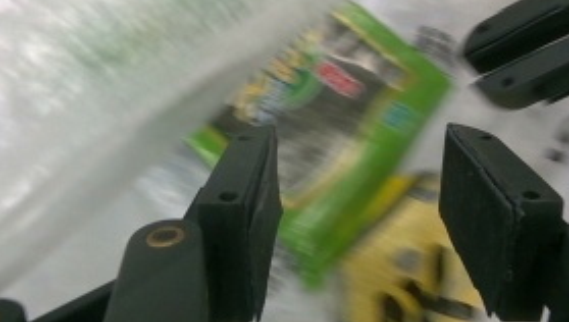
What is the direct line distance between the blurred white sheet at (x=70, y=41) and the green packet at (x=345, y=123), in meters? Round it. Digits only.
0.13
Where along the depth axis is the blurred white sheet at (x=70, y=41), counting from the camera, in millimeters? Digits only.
200
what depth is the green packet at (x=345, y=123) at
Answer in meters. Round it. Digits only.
0.18
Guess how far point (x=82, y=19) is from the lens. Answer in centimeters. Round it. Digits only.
21
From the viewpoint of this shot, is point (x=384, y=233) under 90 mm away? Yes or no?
No.
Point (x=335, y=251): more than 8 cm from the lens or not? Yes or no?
Yes.
